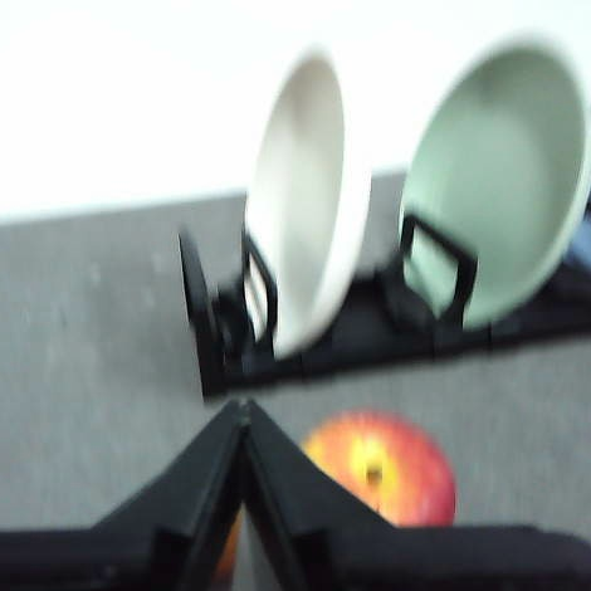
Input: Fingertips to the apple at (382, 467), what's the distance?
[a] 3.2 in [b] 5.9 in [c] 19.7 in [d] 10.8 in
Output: b
